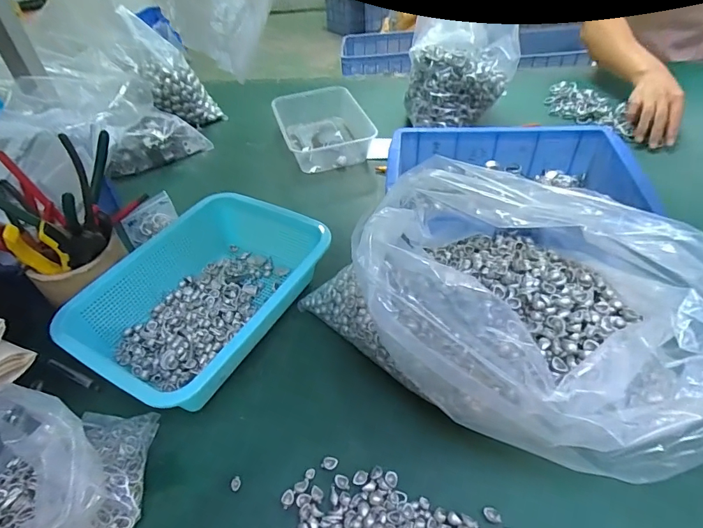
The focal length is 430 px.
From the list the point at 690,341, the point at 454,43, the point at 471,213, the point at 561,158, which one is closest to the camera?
the point at 690,341

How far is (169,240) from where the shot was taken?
0.52m

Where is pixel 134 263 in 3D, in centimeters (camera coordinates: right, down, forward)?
(-25.1, -0.1, 48.1)

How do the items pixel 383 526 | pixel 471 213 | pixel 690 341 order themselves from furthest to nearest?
pixel 471 213 > pixel 383 526 > pixel 690 341

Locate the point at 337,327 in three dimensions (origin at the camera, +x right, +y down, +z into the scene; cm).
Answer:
(-1.6, 6.9, 46.0)

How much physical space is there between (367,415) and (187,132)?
578mm

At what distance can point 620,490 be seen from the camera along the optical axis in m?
0.36

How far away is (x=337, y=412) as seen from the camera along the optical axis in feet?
1.38

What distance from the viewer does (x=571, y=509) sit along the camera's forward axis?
352 mm

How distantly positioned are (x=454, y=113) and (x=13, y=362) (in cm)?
68.5

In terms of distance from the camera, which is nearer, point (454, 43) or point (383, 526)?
point (383, 526)

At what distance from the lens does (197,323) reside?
47.0 cm

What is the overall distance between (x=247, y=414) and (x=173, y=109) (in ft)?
1.95

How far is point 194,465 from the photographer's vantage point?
1.231ft

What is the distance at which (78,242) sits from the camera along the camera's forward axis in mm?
413

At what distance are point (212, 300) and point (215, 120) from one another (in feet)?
1.57

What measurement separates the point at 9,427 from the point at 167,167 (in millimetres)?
490

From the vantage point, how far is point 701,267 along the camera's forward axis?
0.997ft

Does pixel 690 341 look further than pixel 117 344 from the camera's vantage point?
No

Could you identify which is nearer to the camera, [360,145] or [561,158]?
[561,158]

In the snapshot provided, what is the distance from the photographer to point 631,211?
345 mm

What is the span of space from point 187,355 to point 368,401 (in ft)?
0.65

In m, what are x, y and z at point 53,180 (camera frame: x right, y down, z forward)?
(-0.359, -0.100, 0.499)
